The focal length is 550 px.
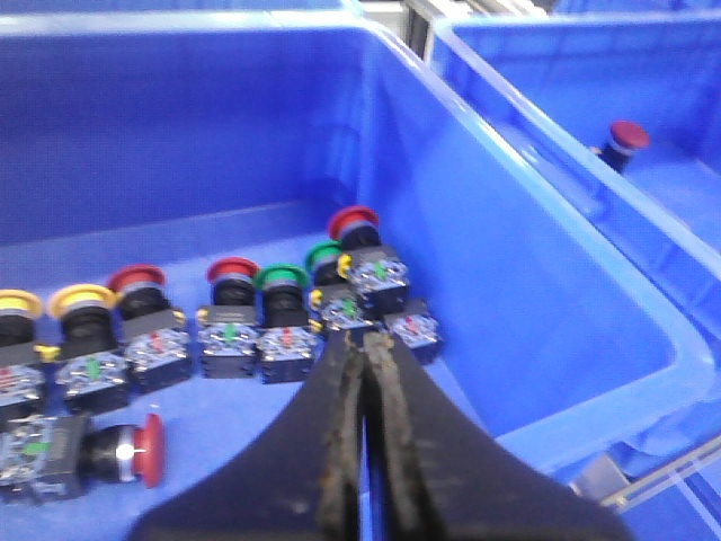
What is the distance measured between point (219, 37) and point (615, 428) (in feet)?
1.036

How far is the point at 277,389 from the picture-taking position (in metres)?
0.360

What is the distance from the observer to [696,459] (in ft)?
1.190

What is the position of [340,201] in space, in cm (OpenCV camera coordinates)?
(-1.9, -4.0, 50.0)

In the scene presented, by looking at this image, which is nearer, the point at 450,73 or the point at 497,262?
the point at 497,262

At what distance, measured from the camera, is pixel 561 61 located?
514mm

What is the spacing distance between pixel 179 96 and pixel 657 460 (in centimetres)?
38.7

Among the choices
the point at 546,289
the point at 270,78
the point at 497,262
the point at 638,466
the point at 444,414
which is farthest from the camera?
the point at 270,78

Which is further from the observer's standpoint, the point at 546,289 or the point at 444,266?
the point at 444,266

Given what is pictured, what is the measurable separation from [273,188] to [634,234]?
28.6 cm

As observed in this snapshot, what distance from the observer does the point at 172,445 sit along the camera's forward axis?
327 millimetres

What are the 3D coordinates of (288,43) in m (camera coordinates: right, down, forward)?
(-0.050, -0.139, 0.382)

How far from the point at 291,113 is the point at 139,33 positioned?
12.2 centimetres

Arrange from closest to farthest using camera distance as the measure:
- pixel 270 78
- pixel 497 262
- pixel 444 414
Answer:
pixel 444 414
pixel 497 262
pixel 270 78

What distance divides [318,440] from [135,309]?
0.314 m

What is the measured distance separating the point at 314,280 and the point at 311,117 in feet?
0.429

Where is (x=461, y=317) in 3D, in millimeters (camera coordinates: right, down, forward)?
(66, 48, 366)

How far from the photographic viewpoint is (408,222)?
0.407m

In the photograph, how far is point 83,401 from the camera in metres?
0.318

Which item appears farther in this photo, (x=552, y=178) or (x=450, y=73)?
(x=450, y=73)

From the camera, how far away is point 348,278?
1.249ft

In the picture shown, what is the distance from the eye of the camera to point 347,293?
387 mm

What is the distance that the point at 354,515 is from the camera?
7.2 centimetres
